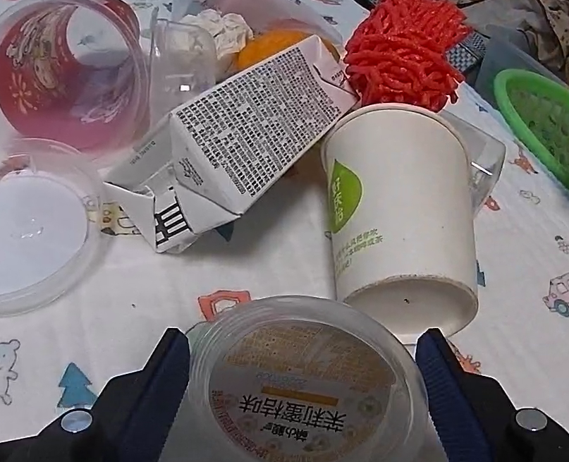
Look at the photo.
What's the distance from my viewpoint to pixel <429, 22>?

18.5 centimetres.

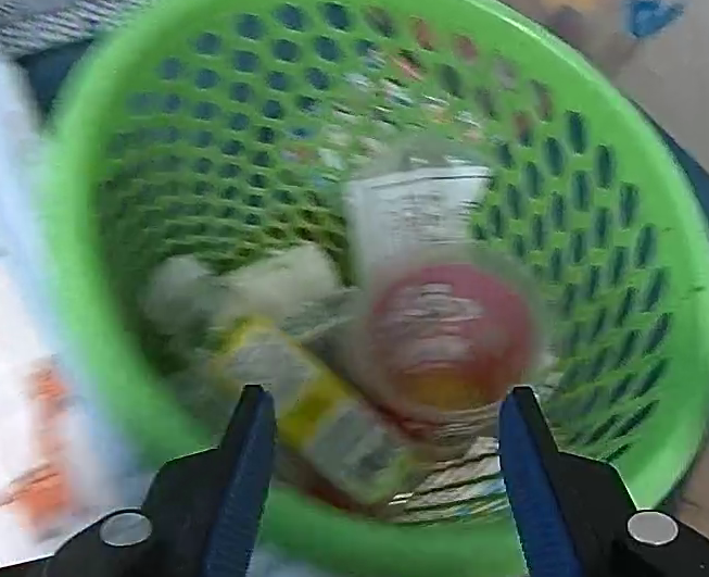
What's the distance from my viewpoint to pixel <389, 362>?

33.5 centimetres.

